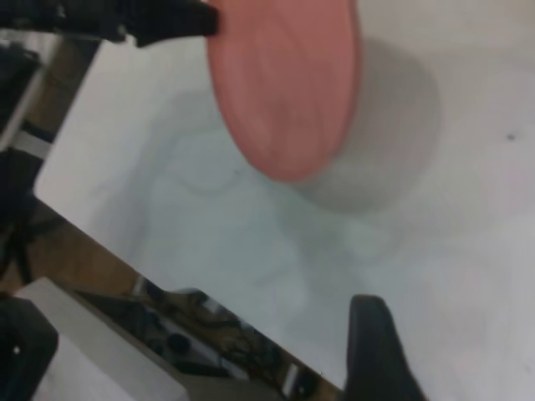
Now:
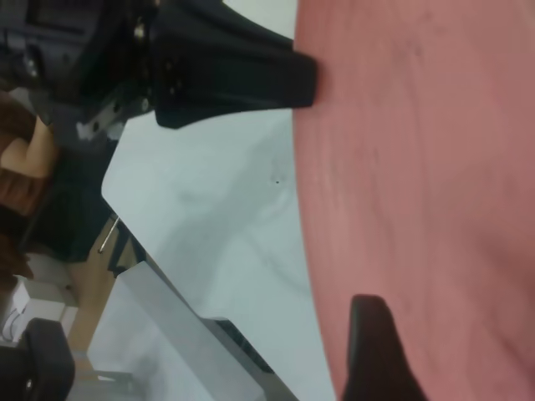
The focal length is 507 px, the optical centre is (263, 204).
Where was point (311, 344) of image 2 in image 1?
[278, 297]
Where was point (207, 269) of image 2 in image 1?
[171, 251]
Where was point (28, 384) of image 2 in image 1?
[15, 351]
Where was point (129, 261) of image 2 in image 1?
[11, 286]
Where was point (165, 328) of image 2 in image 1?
[75, 341]
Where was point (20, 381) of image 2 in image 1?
[6, 348]
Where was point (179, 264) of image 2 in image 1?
[138, 250]
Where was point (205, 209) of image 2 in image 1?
[164, 201]
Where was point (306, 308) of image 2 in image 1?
[272, 270]
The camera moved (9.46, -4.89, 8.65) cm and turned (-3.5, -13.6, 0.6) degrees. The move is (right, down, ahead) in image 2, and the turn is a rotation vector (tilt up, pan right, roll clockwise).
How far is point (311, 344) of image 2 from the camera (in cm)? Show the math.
Same point in image 1: (278, 297)
Lens distortion: small
Corrected for the turn = (278, 297) rotated by (3.5, 13.6, -0.6) degrees = (402, 267)
Parallax in x = 402 - 311 = 91 px
Pixels from centre = 402 - 263 = 139 px
Depth = (focal length * move right - pixels from centre * move ahead) / parallax = (507 * 9.46 - 139 * 8.65) / 91 = (4796.22 - 1202.35) / 91 = 3593.87 / 91 = 39.5 cm
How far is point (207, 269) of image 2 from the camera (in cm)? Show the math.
Same point in image 1: (171, 251)
Lens distortion: small
Corrected for the turn = (171, 251) rotated by (3.5, 13.6, -0.6) degrees = (293, 220)
Parallax in x = 293 - 207 = 86 px
Pixels from centre = 293 - 263 = 30 px
Depth = (focal length * move right - pixels from centre * move ahead) / parallax = (507 * 9.46 - 30 * 8.65) / 86 = (4796.22 - 259.5) / 86 = 4536.72 / 86 = 52.8 cm
